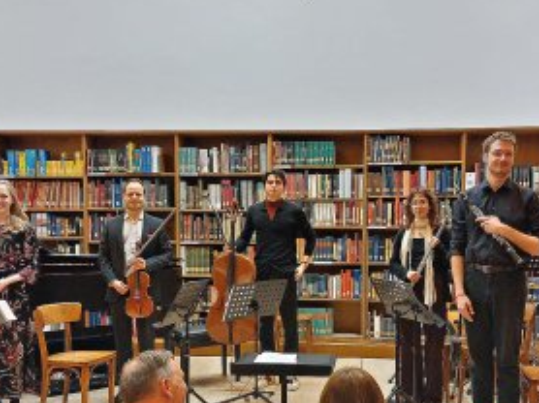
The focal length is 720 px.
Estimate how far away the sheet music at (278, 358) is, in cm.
346.9
